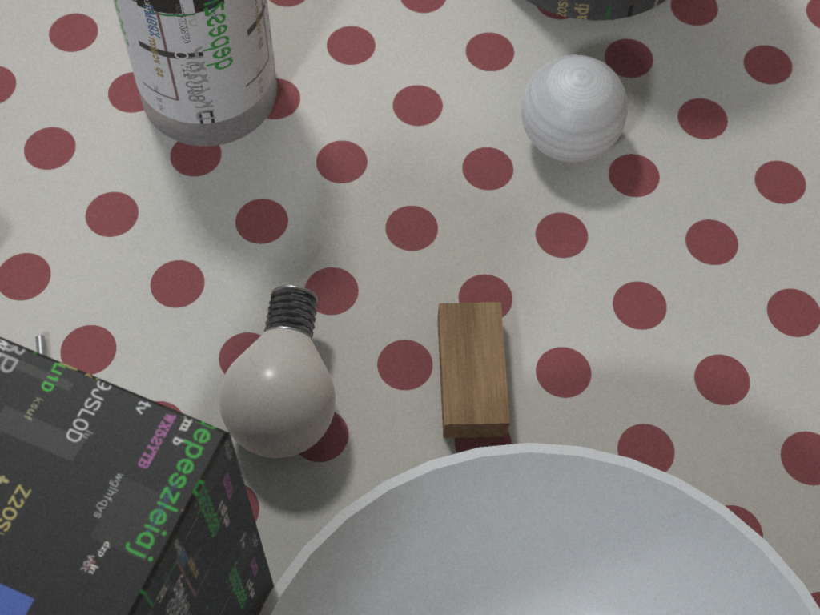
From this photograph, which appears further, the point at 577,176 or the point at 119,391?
the point at 577,176

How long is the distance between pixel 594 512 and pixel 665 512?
0.022 m

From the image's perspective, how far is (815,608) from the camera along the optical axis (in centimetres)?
35.9

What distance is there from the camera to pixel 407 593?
0.396m

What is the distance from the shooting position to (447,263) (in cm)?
47.2

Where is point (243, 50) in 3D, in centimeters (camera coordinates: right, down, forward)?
(-5.9, -9.1, 45.4)

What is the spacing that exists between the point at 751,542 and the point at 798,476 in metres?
0.078

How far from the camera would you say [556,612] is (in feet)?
1.332

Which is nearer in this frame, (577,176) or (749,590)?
(749,590)

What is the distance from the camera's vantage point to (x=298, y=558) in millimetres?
362

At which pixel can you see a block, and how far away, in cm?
[472,370], 43.9 cm

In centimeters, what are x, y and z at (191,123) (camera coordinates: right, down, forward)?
(-8.2, -6.9, 48.1)

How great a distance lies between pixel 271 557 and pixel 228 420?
0.048 meters

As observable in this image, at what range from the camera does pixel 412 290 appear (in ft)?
1.532

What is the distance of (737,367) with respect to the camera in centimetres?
45.5

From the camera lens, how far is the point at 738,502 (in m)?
0.432

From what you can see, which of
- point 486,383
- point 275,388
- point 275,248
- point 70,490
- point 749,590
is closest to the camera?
point 70,490

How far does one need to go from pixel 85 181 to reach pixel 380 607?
0.666 ft
